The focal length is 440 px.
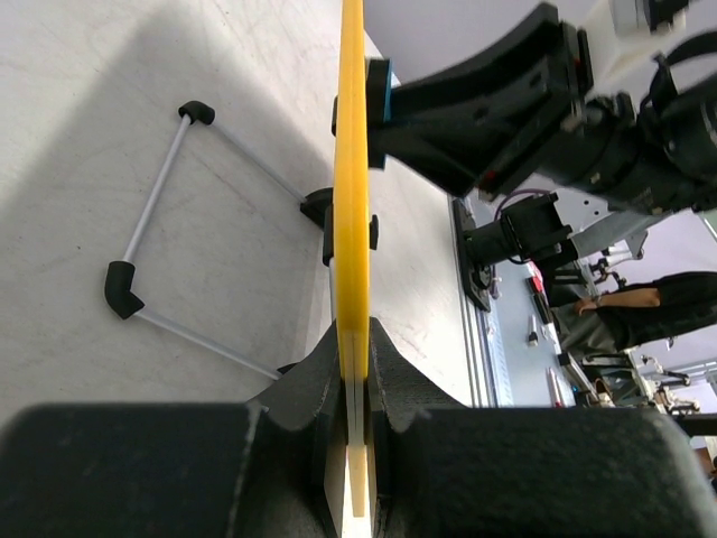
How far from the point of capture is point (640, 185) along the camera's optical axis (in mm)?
274

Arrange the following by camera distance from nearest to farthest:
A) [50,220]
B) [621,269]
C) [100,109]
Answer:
[50,220] < [100,109] < [621,269]

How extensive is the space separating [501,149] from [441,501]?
25.7 centimetres

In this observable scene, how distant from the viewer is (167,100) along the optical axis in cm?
26.6

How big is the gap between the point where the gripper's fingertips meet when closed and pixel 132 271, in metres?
0.117

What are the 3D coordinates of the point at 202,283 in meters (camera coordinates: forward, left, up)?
(0.239, 0.087, -0.004)

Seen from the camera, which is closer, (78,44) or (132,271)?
(132,271)

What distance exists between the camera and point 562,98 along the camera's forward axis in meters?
0.222

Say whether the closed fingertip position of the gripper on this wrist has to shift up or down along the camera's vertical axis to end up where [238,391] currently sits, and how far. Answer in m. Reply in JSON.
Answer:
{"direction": "down", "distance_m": 0.044}

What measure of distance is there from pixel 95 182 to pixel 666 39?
0.275 m

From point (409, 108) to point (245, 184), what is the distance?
121mm

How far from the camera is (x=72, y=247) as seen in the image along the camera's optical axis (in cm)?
18.8

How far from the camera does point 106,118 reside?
22.5cm

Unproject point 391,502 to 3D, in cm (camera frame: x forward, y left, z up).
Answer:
(6.0, -0.4, -3.1)

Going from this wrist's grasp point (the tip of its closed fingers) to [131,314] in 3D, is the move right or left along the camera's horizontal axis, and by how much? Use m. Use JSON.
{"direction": "left", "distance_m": 0.101}

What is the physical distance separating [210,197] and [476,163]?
166 mm

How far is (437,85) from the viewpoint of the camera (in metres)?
0.280

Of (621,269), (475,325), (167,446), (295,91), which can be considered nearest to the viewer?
(167,446)

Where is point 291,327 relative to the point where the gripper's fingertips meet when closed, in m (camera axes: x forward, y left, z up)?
(0.138, 0.044, -0.017)

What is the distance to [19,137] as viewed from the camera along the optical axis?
0.608 ft

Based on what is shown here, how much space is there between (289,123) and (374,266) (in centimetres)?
14.6

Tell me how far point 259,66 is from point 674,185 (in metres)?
0.324

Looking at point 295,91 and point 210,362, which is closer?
point 210,362

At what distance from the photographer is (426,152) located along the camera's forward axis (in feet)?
0.920

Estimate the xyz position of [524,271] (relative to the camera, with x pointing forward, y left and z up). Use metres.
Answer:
(1.017, -0.379, 0.010)

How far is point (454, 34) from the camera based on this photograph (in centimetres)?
73.3

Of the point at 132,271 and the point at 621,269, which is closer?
the point at 132,271
